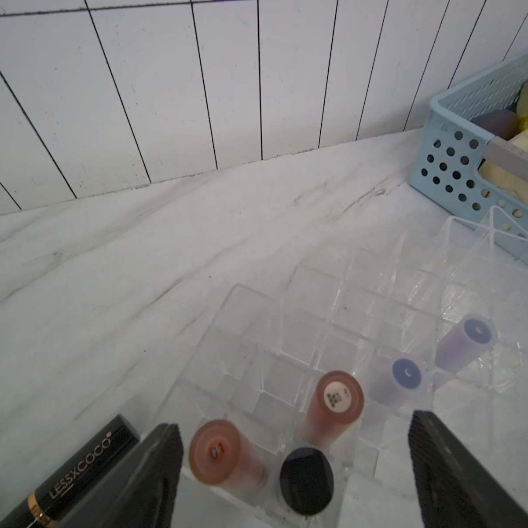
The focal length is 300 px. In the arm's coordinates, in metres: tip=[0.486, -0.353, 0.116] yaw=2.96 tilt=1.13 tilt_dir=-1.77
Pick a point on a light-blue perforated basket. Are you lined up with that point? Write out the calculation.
Light-blue perforated basket: pixel (448, 169)
Going straight down, the gripper lands at: (269, 469)
Error right in the image ≈ 0.161 m
Error up in the image ≈ 0.218 m
Image right, in the arm's axes = (cos(yaw), sin(yaw)) = (cos(2.96), sin(2.96)) = (-0.984, 0.181)
Image up, in the arm's axes = (-sin(yaw), cos(yaw)) = (-0.181, -0.984)
Move = error right × image right + error up × image up = 0.161 × (-0.984, 0.181) + 0.218 × (-0.181, -0.984) = (-0.198, -0.185) m
Target = tip + move = (0.486, -0.353) + (-0.198, -0.185) = (0.288, -0.538) m
Distance to move = √((-0.198)² + (-0.185)²) = 0.271 m
Lined up (within 0.02 m)? 0.271 ≥ 0.02, so no
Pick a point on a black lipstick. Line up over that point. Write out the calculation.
Black lipstick: pixel (306, 480)
Going straight down, the gripper lands at: (269, 469)
Error right in the image ≈ 0.011 m
Error up in the image ≈ -0.011 m
Image right, in the arm's axes = (cos(yaw), sin(yaw)) = (cos(2.96), sin(2.96)) = (-0.984, 0.181)
Image up, in the arm's axes = (-sin(yaw), cos(yaw)) = (-0.181, -0.984)
Move = error right × image right + error up × image up = 0.011 × (-0.984, 0.181) + (-0.011) × (-0.181, -0.984) = (-0.009, 0.013) m
Target = tip + move = (0.486, -0.353) + (-0.009, 0.013) = (0.477, -0.340) m
Distance to move = √((-0.009)² + 0.013²) = 0.016 m
Lined up before the move (within 0.02 m)? 0.016 < 0.02, so yes
